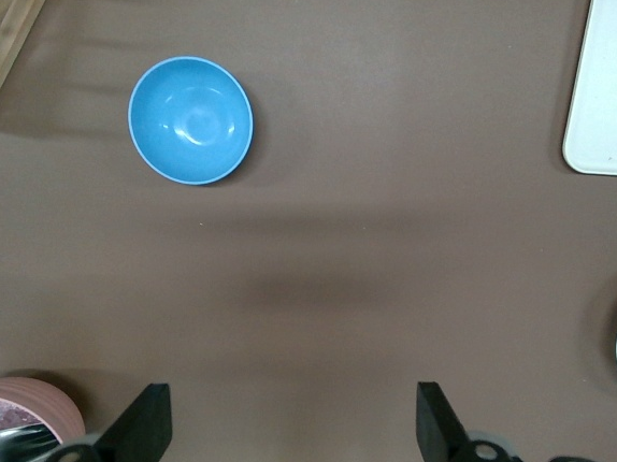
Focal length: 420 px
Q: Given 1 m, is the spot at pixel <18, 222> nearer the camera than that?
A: yes
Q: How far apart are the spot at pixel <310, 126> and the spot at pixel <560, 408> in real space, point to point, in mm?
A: 534
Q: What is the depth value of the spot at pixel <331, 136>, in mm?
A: 500
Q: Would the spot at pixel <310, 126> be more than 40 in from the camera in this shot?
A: no
